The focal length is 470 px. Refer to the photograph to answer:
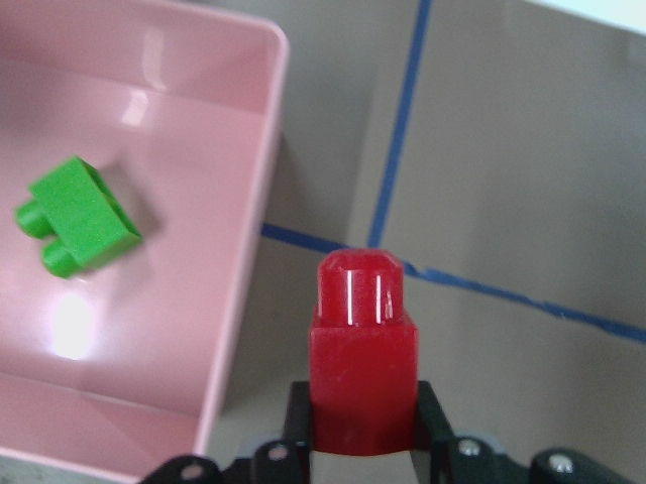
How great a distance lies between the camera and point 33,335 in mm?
317

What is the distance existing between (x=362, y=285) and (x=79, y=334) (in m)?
0.260

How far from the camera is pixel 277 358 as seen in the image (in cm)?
32.0

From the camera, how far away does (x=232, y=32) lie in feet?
0.843

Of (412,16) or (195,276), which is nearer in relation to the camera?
(195,276)

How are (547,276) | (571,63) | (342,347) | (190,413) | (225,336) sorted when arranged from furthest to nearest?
(571,63) → (547,276) → (190,413) → (225,336) → (342,347)

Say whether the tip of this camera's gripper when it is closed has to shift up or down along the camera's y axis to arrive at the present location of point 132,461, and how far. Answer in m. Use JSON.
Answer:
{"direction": "down", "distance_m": 0.050}

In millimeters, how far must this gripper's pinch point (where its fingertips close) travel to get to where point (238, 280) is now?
109

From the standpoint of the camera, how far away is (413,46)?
354 millimetres

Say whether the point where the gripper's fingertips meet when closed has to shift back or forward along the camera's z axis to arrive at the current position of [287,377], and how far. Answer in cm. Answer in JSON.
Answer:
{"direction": "forward", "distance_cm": 15.8}

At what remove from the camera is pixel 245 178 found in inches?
13.19

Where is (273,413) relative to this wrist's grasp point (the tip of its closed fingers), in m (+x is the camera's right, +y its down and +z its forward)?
(-0.047, 0.057, 0.155)

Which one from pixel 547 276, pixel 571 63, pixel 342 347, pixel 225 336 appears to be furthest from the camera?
pixel 571 63

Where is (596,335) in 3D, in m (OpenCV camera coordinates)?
(0.192, 0.065, 0.330)

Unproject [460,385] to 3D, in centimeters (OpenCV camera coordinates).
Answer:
(9.4, 9.8, 32.2)

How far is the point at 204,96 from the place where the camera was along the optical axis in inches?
13.17

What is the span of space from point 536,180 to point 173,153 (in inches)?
10.43

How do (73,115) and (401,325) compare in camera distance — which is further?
(73,115)

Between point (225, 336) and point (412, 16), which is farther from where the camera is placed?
point (412, 16)

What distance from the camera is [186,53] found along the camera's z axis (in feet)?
0.946

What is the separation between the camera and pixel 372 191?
0.339 metres

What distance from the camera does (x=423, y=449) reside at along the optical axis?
132 millimetres

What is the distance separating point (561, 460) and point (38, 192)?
310 millimetres

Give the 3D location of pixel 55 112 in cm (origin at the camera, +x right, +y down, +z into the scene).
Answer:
(-19.4, -9.5, 33.7)

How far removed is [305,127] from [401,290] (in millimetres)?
229

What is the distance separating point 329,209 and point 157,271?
0.418 ft

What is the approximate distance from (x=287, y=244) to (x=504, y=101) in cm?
19.5
